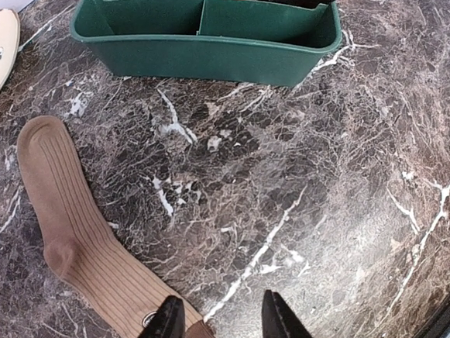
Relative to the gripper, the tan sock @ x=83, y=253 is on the left.
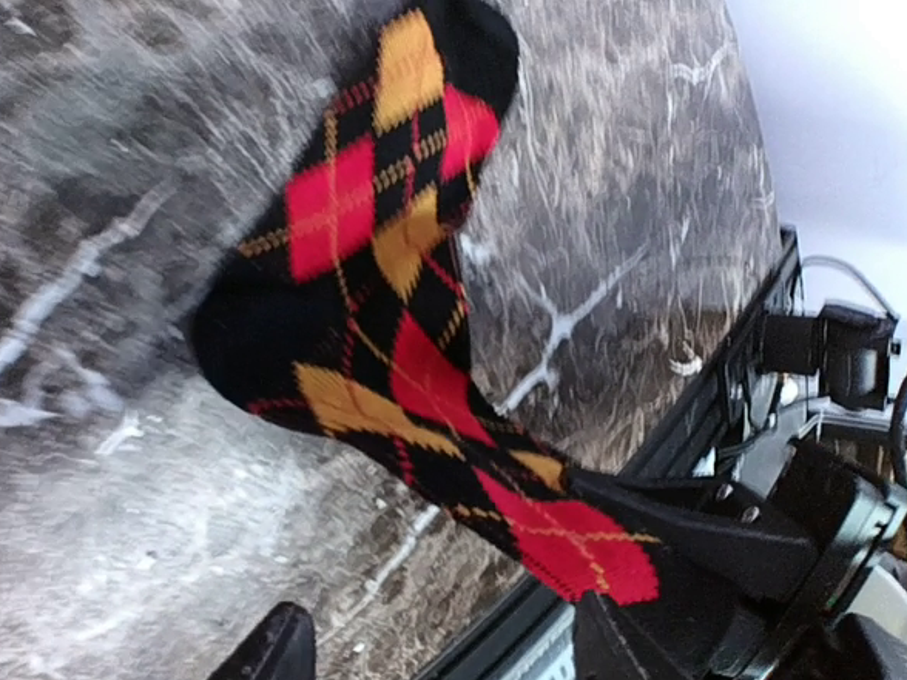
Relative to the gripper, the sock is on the left.
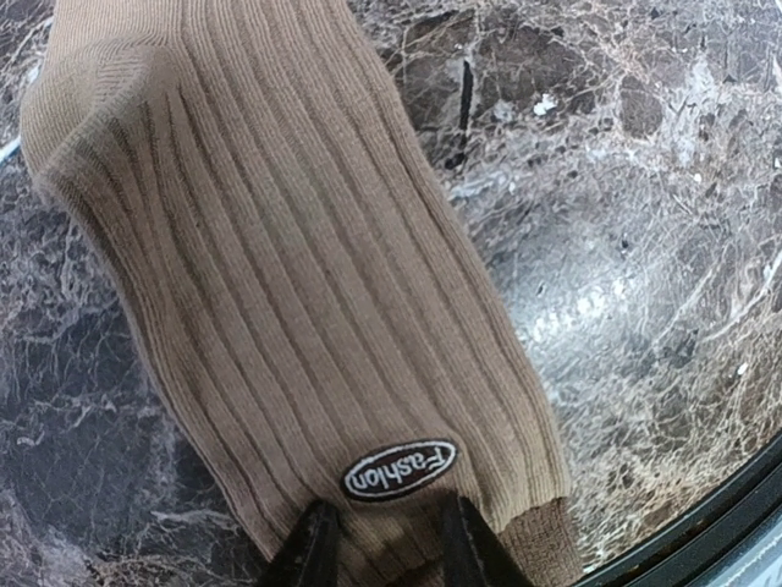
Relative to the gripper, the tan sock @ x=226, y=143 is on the left.
